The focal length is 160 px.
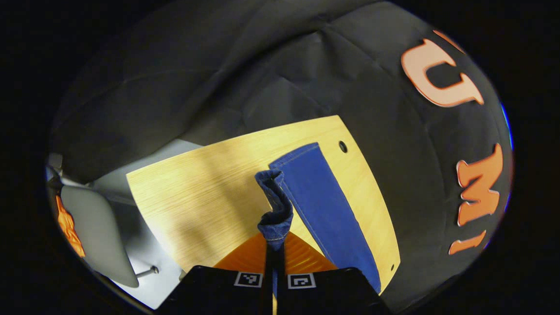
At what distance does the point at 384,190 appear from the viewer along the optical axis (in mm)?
647

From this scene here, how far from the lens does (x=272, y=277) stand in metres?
0.063

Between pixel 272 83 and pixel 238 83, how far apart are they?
16.7cm

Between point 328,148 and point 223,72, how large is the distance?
519 mm

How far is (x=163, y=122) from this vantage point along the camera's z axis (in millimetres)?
578

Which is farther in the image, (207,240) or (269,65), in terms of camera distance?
(269,65)

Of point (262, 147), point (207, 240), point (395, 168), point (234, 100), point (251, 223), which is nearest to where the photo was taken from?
point (207, 240)

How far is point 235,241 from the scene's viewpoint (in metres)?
0.231

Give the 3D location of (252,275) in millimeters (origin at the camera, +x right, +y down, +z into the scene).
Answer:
(-15, 71, 60)

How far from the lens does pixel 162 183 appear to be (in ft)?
0.673

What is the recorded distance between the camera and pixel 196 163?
0.842 feet

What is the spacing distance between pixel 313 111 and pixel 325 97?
0.389 feet

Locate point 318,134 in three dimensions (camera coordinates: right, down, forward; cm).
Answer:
(13.4, -9.3, 52.1)

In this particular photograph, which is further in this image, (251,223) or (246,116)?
(246,116)

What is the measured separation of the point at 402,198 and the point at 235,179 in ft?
2.506

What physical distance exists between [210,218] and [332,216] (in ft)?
1.045

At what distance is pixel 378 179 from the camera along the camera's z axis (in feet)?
2.164

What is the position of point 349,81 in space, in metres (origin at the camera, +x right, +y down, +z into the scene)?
(0.283, -0.359, 0.521)

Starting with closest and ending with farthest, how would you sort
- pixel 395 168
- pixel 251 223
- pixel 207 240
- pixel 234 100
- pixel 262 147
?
1. pixel 207 240
2. pixel 251 223
3. pixel 262 147
4. pixel 395 168
5. pixel 234 100

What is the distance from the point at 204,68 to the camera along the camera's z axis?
414 mm

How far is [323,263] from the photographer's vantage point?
7.6 centimetres

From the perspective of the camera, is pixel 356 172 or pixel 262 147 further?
pixel 356 172

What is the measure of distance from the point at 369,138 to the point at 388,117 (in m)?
0.152
